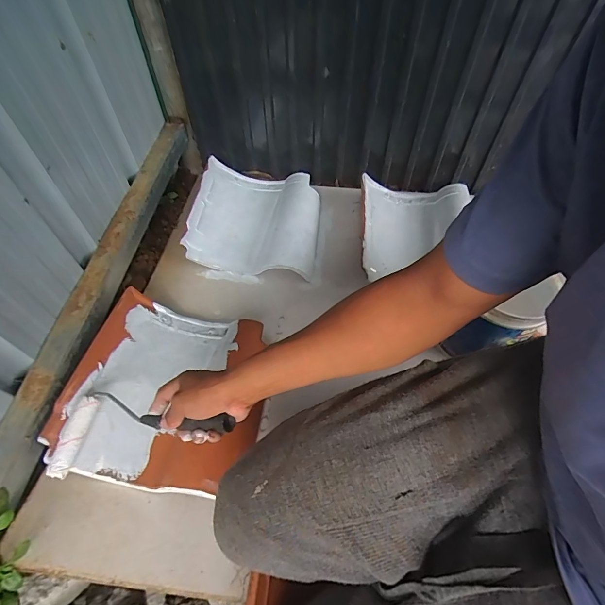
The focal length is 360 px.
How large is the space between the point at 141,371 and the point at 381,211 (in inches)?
26.41

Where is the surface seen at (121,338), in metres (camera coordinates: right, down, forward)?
(-0.326, 0.064, 0.654)

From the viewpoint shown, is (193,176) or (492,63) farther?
(193,176)

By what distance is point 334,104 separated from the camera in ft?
3.060

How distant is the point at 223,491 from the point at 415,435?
0.224 m

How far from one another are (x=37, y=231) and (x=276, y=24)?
29.87 inches

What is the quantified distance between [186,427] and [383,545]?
26.3 centimetres

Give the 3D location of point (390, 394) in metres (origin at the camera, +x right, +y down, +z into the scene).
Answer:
(0.093, 0.097, 0.387)

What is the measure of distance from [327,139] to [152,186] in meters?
0.496

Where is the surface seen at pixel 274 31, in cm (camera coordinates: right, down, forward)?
(-7.2, -69.1, 92.6)

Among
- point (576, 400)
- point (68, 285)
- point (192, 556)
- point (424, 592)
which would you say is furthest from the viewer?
point (68, 285)

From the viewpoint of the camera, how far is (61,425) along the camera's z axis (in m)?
0.540

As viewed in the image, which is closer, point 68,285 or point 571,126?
point 571,126

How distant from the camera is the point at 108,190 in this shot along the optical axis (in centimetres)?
76.7

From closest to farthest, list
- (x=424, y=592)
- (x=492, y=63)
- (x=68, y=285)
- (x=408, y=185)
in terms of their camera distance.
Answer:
(x=424, y=592) → (x=68, y=285) → (x=492, y=63) → (x=408, y=185)

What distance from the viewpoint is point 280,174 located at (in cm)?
108.7

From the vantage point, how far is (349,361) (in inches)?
15.70

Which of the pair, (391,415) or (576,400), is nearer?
(576,400)

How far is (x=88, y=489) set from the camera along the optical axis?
1.750 ft

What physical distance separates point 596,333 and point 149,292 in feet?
2.545

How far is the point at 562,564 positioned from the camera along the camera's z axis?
0.955 ft

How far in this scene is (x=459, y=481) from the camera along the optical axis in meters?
0.332

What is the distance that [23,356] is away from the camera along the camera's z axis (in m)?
0.567
